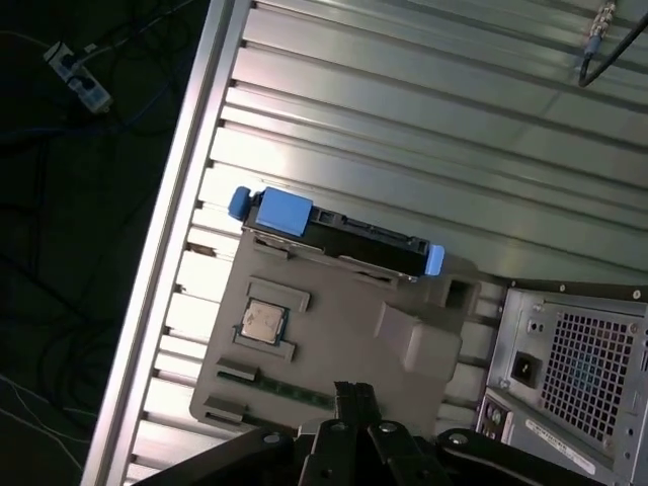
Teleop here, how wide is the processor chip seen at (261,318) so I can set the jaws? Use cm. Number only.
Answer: 3.6
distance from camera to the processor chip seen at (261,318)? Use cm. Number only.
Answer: 35.3
